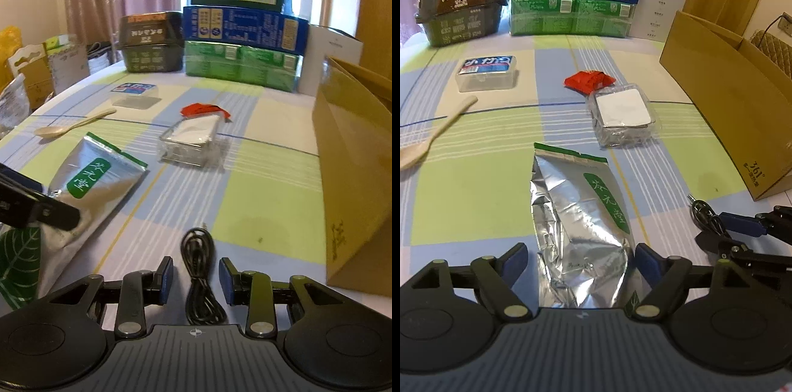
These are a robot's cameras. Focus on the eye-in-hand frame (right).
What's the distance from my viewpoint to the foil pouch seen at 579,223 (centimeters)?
about 13.4 centimeters
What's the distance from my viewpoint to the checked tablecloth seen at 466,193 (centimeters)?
about 18.6 centimeters
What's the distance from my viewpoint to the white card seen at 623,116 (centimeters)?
about 23.3 centimeters
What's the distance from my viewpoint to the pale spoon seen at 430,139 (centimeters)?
about 20.3 centimeters
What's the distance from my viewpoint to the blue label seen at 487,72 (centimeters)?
about 23.9 centimeters
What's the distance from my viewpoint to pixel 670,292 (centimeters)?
about 7.2 centimeters
